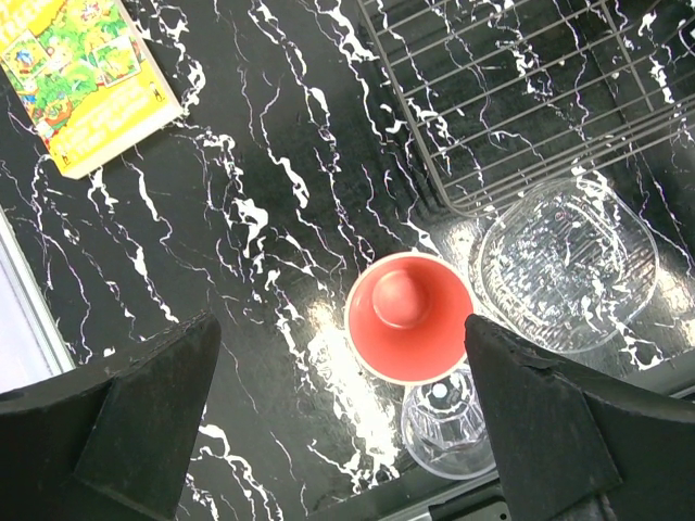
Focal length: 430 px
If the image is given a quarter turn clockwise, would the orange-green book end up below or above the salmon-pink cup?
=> Above.
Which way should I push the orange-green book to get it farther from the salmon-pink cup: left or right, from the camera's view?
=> Left.
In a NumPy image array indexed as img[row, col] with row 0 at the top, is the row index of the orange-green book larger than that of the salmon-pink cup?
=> No.
